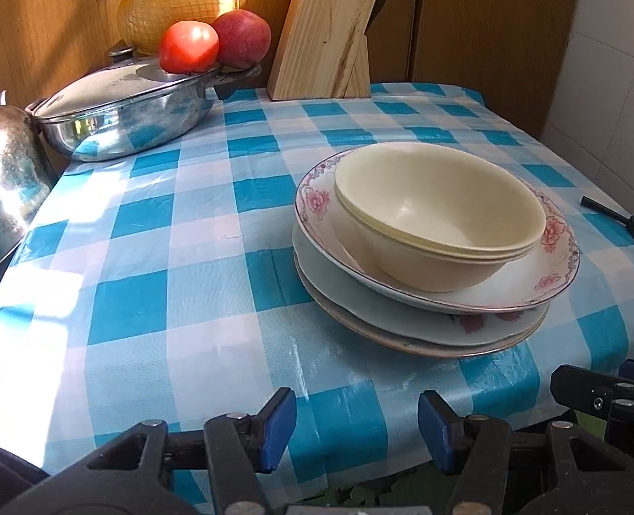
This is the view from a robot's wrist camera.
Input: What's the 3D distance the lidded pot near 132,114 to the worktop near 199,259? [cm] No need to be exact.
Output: 22 cm
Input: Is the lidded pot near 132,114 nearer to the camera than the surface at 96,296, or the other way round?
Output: The surface at 96,296
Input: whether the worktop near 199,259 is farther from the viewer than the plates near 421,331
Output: Yes
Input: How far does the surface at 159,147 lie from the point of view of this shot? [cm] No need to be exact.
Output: 43 cm
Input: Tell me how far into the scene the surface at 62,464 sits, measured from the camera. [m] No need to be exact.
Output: 0.16 m
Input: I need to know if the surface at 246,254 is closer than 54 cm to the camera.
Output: Yes
